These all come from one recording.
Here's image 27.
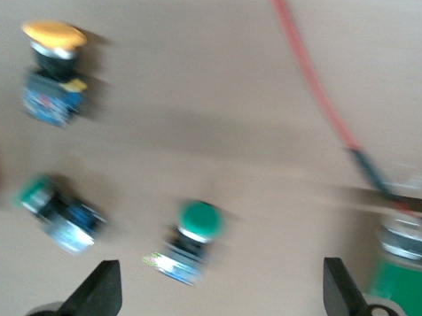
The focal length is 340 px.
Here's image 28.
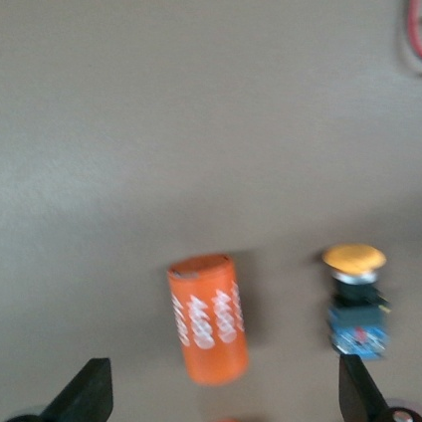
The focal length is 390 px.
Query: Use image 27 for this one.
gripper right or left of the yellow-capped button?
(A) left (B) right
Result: B
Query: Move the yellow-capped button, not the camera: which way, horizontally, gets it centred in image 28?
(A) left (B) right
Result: A
